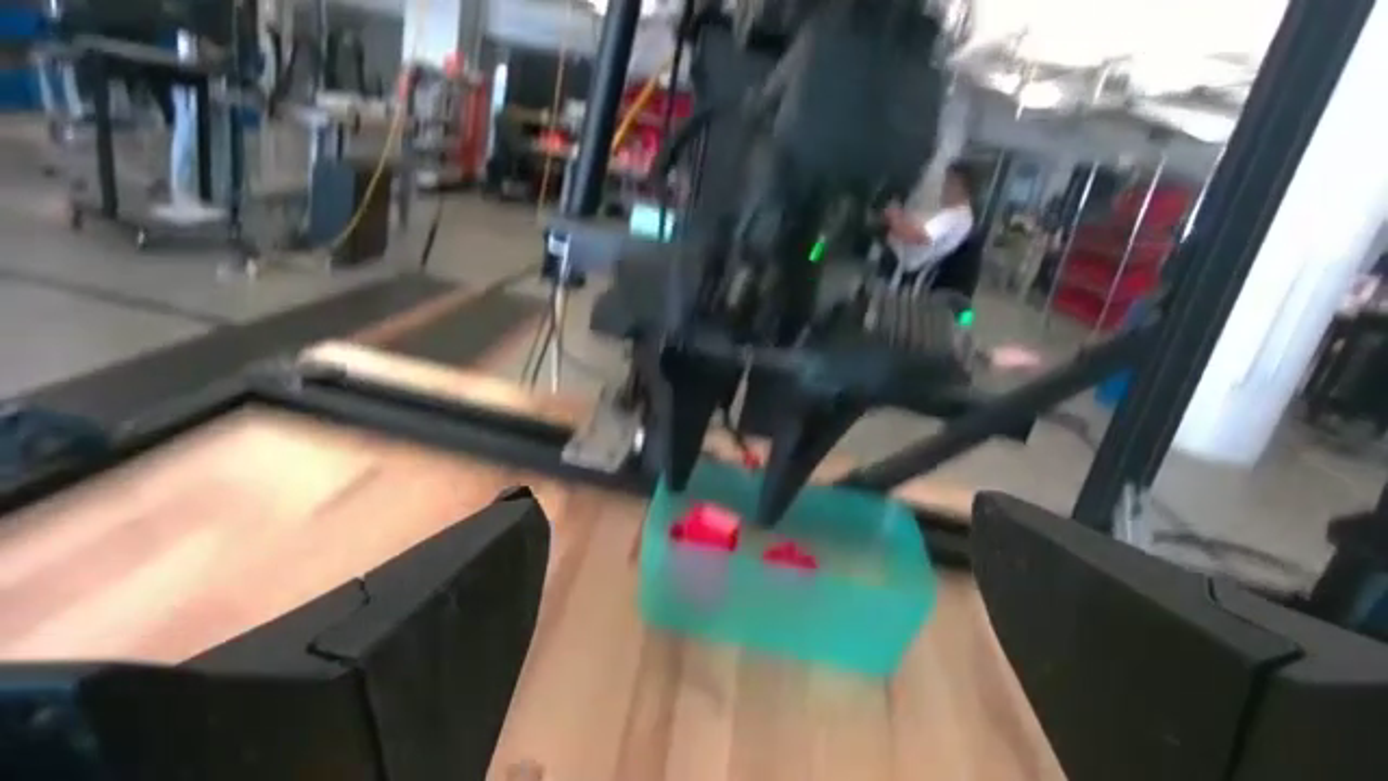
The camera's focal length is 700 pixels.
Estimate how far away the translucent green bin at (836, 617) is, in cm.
42.0
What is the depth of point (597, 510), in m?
0.558
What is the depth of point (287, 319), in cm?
315.0
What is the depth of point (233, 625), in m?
0.374
